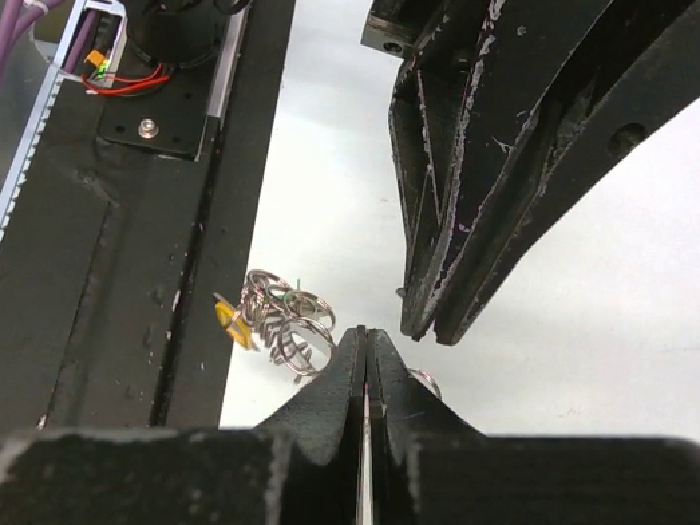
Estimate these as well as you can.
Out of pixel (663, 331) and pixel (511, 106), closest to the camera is pixel (511, 106).
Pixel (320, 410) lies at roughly 88 millimetres from the camera.
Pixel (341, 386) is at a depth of 99 millimetres.
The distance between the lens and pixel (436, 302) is 156 millimetres.
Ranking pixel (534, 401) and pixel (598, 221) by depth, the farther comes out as pixel (598, 221).
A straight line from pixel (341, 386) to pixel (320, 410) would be 12 millimetres long.
